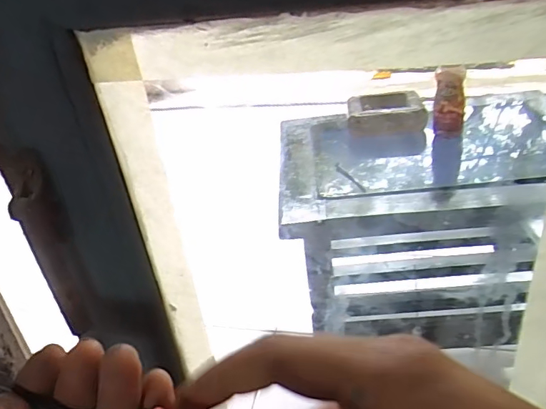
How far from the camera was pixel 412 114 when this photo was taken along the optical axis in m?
0.909

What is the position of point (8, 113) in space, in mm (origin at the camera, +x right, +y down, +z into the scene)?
(-121, -42, 221)

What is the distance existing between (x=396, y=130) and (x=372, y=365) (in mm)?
821

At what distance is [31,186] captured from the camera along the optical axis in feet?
0.765

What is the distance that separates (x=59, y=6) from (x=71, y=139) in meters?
0.059

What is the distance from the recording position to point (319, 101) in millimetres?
2646

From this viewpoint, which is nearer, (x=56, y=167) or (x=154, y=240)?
(x=56, y=167)

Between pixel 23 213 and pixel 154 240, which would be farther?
pixel 154 240

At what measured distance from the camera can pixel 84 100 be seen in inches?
8.46

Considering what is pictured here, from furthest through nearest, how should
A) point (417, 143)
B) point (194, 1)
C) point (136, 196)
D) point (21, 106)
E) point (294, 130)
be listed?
point (294, 130) → point (417, 143) → point (136, 196) → point (21, 106) → point (194, 1)

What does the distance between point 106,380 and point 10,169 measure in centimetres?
12.4

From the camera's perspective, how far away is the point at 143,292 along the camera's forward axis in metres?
0.273

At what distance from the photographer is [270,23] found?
0.183m

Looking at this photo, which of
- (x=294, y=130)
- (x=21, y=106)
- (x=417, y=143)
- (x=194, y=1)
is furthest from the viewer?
(x=294, y=130)

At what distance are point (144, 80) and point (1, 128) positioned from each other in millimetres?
76

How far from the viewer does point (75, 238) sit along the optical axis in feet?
0.829

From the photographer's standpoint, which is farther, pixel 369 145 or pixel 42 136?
pixel 369 145

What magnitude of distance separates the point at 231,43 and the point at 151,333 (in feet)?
0.573

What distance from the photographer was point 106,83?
0.212 metres

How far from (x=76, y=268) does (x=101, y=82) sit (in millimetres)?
103

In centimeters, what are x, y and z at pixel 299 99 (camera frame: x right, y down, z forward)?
(14.7, -59.3, 272.2)

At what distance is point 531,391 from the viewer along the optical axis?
0.851 feet

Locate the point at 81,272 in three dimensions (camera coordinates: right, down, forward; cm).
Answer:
(-10.3, 3.7, 26.1)
